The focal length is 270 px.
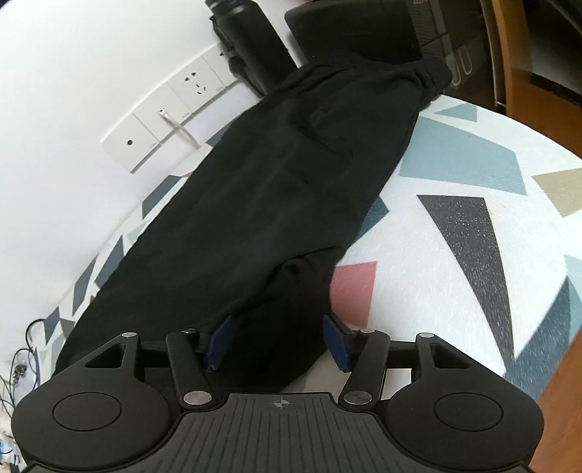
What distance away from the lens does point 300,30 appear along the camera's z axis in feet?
1.299

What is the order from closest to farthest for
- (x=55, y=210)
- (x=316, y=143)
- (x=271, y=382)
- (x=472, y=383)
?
1. (x=472, y=383)
2. (x=271, y=382)
3. (x=316, y=143)
4. (x=55, y=210)

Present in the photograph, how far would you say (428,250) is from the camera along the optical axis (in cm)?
18.7

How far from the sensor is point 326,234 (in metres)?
0.225

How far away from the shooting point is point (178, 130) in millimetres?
484

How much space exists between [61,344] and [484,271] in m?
0.690

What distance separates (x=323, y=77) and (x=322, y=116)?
131mm

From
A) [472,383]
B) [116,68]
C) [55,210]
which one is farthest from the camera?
[55,210]

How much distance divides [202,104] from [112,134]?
18.9 centimetres

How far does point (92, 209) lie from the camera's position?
480 millimetres

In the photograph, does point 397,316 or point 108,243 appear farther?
point 108,243

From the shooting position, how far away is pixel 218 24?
0.342m

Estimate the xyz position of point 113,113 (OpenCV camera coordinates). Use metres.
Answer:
(-0.315, -0.268, 0.400)

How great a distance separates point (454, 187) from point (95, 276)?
599 mm

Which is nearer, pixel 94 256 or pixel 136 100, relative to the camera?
pixel 136 100

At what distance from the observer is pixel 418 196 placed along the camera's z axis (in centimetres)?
21.5

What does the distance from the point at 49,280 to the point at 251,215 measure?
58.8 centimetres

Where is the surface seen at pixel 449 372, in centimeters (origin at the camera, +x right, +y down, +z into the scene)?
(4.8, 3.4, 6.0)

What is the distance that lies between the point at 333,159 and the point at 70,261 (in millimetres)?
608

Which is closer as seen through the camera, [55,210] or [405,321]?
[405,321]

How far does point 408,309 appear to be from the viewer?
172mm

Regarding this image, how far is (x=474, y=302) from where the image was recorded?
0.153 metres

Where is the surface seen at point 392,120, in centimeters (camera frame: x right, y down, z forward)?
(13.1, -15.2, 26.5)
